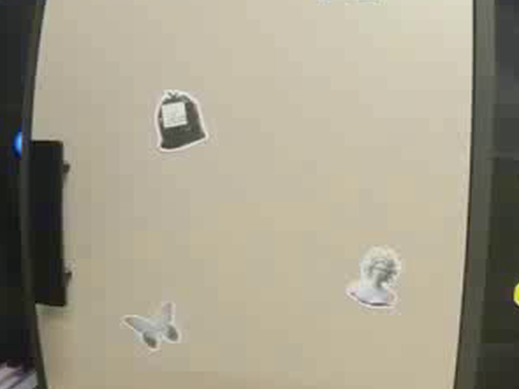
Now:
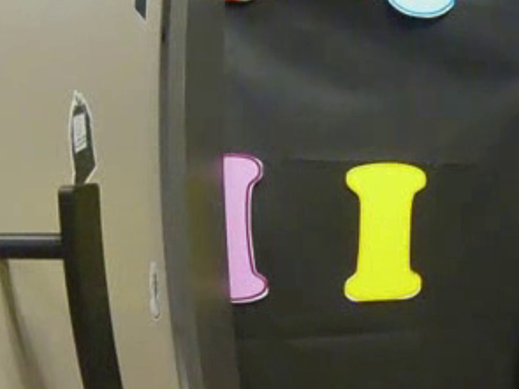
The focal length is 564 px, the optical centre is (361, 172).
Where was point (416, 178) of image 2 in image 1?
out of view
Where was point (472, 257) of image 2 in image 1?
out of view
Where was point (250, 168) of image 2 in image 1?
hidden
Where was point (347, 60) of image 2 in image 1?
out of view
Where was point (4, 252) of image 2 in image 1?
moved
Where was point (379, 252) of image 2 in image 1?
out of view
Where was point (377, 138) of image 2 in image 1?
out of view
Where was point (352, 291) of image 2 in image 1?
out of view
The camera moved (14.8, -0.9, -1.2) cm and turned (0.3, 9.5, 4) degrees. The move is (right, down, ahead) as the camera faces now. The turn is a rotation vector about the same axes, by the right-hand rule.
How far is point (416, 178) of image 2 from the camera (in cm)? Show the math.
Same point in image 1: out of view, so can't triangulate
Depth by eye ≈ 99.3 cm
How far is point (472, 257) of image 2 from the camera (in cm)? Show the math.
Same point in image 1: out of view, so can't triangulate
Depth by eye ≈ 101.9 cm
